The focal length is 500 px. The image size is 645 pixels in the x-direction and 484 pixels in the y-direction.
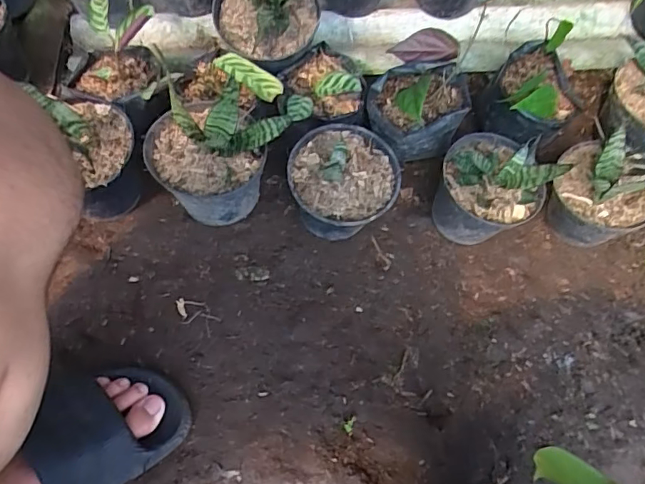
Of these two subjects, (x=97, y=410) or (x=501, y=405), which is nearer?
(x=97, y=410)

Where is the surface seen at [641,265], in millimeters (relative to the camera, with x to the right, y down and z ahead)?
(409, 30, 637)

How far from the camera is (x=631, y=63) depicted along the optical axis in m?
0.642

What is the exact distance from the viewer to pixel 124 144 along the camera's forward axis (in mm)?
546

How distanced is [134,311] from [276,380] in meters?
0.186

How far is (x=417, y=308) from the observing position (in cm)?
60.3

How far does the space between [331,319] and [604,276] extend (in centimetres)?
35.4

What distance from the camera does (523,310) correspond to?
0.606 metres

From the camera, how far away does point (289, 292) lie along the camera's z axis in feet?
1.982

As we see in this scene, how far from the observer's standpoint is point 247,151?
55.8 centimetres

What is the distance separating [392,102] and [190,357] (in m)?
0.390

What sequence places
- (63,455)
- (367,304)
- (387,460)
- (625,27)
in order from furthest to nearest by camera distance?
(625,27) → (367,304) → (387,460) → (63,455)

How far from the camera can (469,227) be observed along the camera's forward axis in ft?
1.907

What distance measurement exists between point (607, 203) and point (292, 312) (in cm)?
38.7

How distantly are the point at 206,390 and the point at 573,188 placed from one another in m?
0.486

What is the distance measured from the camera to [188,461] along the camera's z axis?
529 mm

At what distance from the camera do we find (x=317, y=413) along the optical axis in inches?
21.70

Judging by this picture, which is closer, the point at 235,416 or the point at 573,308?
the point at 235,416

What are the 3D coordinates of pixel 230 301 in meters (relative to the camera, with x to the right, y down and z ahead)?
(-0.110, 0.071, 0.595)

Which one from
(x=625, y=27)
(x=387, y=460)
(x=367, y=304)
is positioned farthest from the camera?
(x=625, y=27)

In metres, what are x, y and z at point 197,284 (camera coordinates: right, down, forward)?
(-0.149, 0.051, 0.600)

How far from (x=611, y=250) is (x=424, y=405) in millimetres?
324

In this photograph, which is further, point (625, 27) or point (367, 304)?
point (625, 27)
